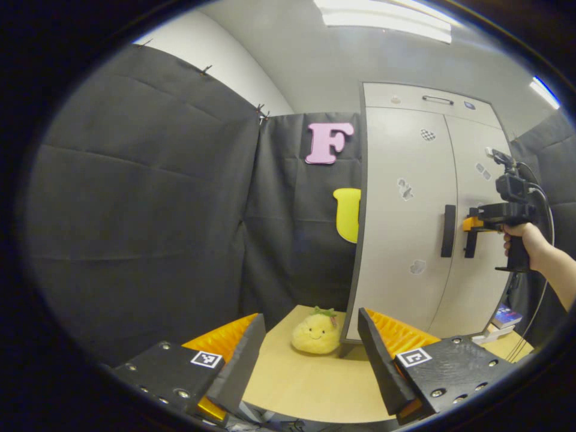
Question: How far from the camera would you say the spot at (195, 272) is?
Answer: around 0.791 metres

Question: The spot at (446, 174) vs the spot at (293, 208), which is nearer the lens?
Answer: the spot at (446, 174)

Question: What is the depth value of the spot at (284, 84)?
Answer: around 2.147 metres

